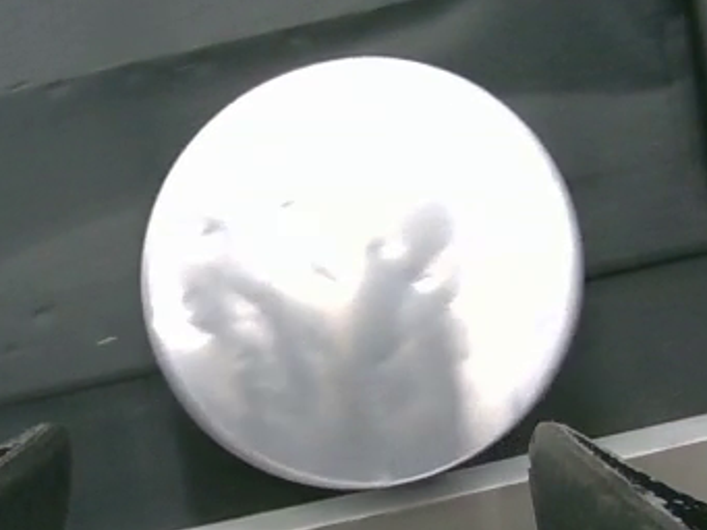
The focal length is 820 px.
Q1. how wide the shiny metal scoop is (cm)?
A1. roughly 8.6 cm

